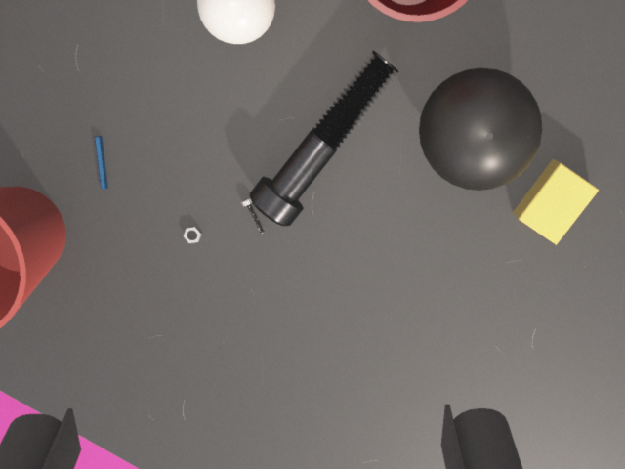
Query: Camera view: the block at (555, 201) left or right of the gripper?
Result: right
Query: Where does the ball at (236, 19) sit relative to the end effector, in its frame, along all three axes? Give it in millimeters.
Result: 32 to the left / 4 up / 300 forward
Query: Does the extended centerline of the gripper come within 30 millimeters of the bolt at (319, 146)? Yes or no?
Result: no
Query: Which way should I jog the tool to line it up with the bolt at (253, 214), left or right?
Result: left
